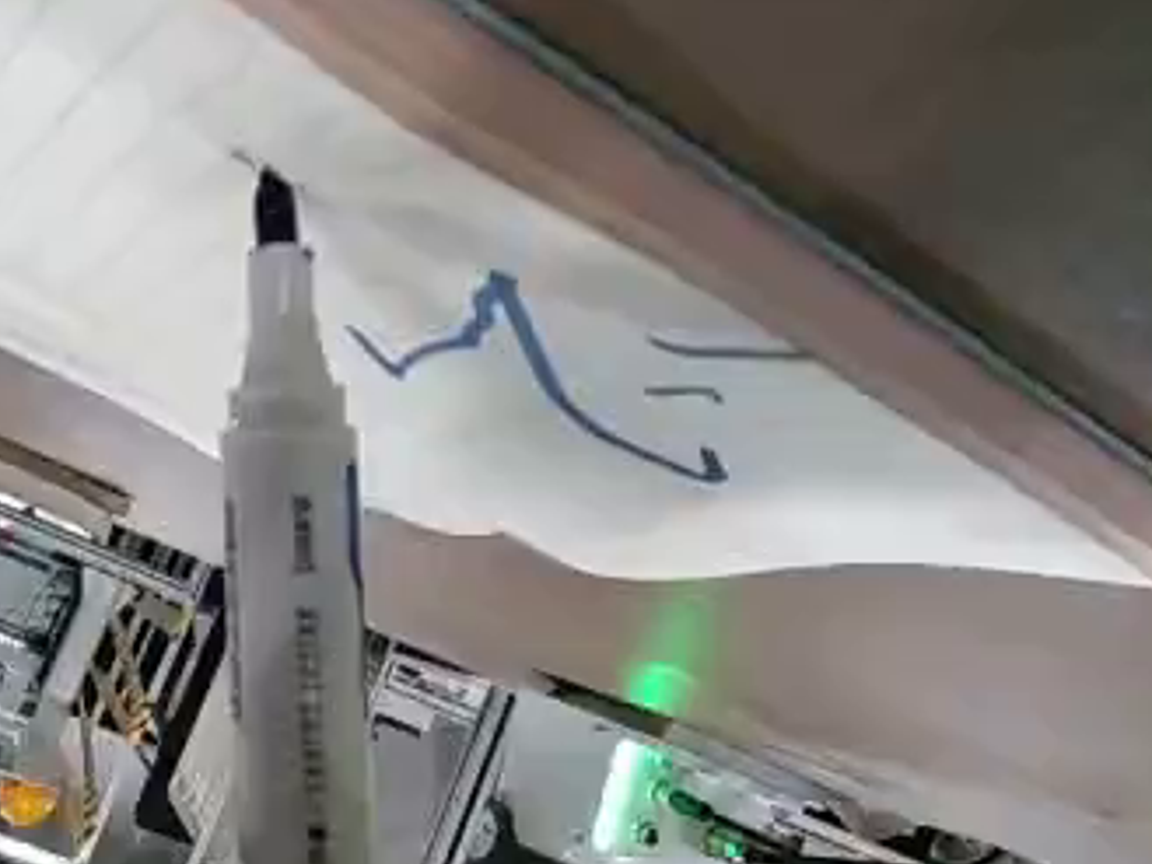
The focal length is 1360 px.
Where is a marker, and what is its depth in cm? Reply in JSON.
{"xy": [288, 445], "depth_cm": 13.3}
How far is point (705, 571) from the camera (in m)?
0.226
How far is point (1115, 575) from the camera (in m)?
0.149
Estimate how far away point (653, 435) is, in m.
0.171
